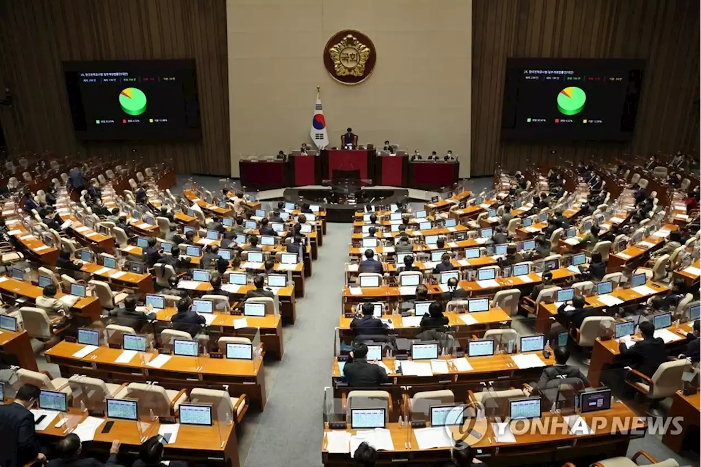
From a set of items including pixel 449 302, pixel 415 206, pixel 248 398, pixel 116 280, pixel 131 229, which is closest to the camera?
pixel 248 398

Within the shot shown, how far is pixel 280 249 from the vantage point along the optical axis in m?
11.4

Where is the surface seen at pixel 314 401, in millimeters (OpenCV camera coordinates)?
(-519, 2391, 7152)

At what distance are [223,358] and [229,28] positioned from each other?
665 inches

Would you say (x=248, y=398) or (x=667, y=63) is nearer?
(x=248, y=398)

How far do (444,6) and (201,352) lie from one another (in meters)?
17.5

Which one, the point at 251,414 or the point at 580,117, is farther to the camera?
the point at 580,117

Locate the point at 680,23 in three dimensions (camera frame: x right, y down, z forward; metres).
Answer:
(12.79, -8.14, 19.47)

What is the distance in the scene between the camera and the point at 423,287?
7918 millimetres

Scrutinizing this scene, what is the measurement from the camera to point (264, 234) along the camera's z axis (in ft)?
39.7

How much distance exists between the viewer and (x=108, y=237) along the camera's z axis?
1213cm

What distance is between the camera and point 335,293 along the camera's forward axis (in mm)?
10875

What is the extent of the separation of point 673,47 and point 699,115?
300cm

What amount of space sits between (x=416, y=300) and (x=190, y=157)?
16926mm

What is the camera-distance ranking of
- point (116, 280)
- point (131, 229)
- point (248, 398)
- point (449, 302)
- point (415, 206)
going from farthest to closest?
1. point (415, 206)
2. point (131, 229)
3. point (116, 280)
4. point (449, 302)
5. point (248, 398)

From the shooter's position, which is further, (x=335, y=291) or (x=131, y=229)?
(x=131, y=229)

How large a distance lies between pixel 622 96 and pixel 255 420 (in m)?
19.8

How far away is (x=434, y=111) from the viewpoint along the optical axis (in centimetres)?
2089

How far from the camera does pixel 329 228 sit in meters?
15.9

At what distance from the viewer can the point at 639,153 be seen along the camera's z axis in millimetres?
21141

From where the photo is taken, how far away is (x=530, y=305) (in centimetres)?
891

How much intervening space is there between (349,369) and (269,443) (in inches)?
56.4

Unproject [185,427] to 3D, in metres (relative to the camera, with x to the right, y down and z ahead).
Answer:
(-1.77, 2.07, 5.38)
